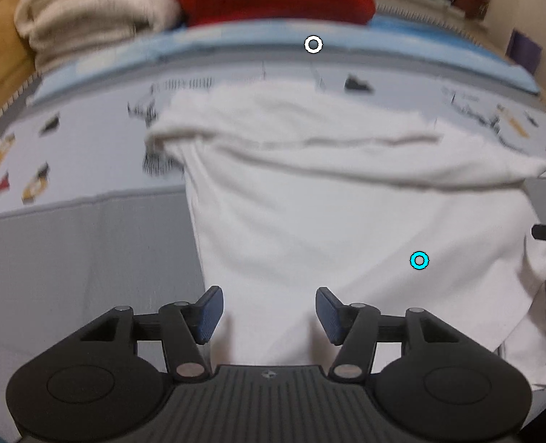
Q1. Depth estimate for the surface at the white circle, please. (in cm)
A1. 52 cm

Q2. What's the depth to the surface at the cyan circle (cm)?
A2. 22 cm

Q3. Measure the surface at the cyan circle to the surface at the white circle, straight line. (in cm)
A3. 55 cm

